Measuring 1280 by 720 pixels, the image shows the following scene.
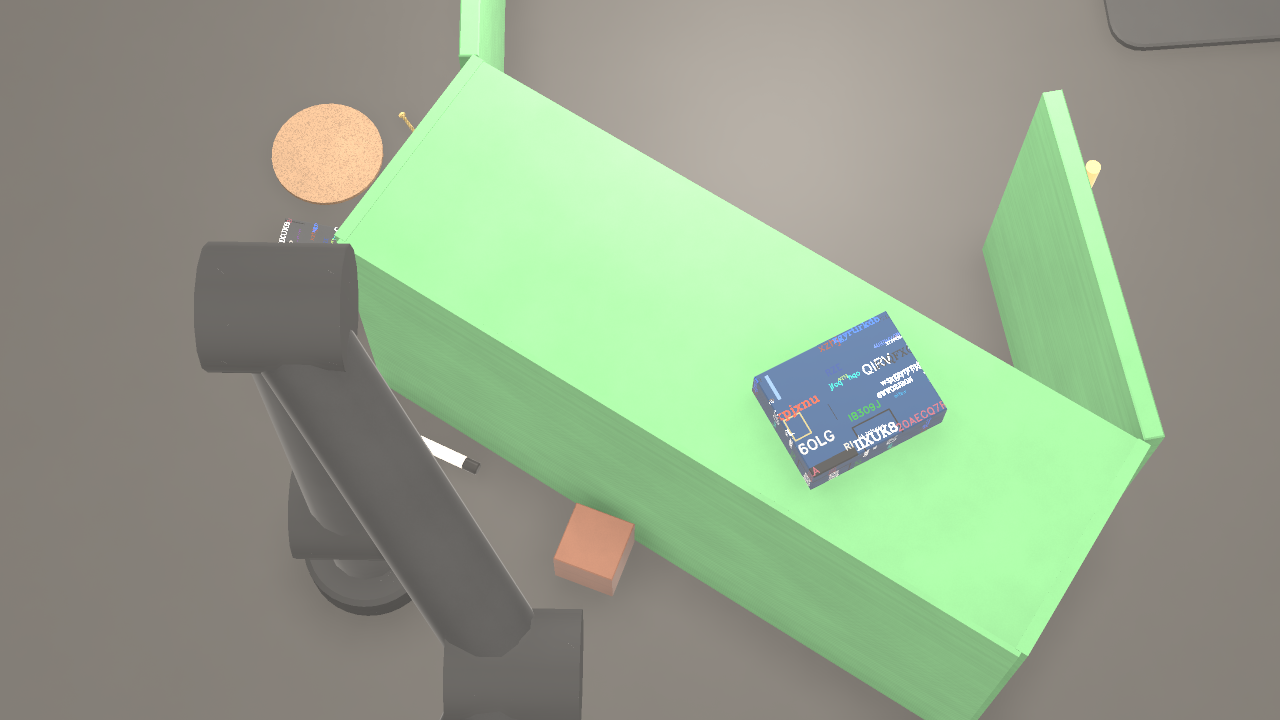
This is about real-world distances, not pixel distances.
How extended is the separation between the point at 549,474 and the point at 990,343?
0.369 m

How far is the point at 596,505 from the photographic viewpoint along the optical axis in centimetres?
154.7

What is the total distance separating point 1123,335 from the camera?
1344 mm

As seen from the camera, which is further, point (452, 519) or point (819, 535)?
point (819, 535)

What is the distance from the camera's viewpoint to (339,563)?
150.0 cm

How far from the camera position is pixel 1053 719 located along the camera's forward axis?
151.7 centimetres

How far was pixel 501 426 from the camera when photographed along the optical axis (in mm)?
1515

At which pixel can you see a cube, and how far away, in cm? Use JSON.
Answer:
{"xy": [594, 549], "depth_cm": 151.5}

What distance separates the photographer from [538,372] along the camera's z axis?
134.8cm

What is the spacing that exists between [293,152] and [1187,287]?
73.4 cm

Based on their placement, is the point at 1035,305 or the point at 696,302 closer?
the point at 696,302

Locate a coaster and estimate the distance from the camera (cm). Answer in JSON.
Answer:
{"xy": [327, 154], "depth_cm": 168.0}

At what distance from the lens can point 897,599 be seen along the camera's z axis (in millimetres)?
1310

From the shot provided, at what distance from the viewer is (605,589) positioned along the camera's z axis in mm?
1537

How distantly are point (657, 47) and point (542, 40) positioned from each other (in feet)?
0.318

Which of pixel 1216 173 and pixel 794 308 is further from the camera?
pixel 1216 173

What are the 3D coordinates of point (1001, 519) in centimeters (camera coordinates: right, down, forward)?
(22.9, 10.1, 129.8)

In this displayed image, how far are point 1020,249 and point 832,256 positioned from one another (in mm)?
175

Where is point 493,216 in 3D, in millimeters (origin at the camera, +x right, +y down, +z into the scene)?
(-98, -96, 1373)
